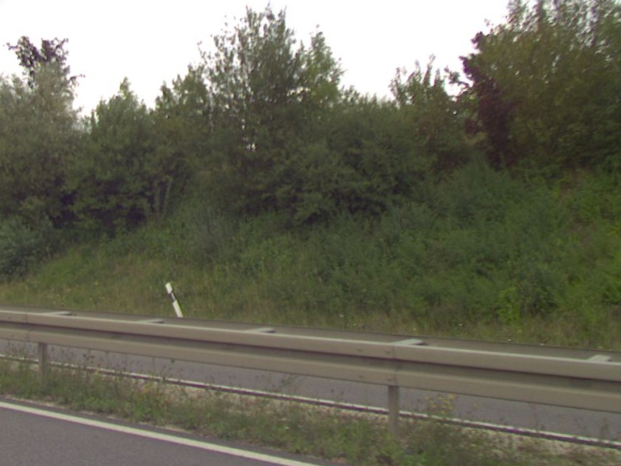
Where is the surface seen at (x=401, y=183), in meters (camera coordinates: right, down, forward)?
(2.61, -1.48, 26.08)

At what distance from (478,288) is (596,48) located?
7.75 m

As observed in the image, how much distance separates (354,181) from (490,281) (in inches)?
236

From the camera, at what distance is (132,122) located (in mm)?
29787

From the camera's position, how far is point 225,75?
28.6 meters

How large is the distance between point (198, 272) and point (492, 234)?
8.65 meters

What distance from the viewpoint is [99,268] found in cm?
2745

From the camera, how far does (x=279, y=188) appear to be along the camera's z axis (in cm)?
2811

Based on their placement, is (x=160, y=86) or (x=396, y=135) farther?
(x=160, y=86)

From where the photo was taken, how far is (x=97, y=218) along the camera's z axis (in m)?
31.8

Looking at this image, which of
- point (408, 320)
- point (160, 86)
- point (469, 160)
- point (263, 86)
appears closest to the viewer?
point (408, 320)

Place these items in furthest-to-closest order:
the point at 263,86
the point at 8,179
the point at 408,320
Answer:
the point at 8,179
the point at 263,86
the point at 408,320

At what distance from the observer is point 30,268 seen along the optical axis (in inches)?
1116

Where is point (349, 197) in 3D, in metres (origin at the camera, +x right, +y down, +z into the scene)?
(1.05, -1.04, 25.09)

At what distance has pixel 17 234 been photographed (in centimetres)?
2910

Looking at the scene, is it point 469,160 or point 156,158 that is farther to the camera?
point 156,158

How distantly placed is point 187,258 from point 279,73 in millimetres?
6479

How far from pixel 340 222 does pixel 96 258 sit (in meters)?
9.27

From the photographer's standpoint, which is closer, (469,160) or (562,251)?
(562,251)

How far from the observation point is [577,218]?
74.6 ft

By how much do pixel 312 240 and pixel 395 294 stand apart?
4309 millimetres

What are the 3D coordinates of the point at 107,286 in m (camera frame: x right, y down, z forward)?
(-6.73, 1.76, 26.49)

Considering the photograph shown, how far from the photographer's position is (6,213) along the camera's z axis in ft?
103
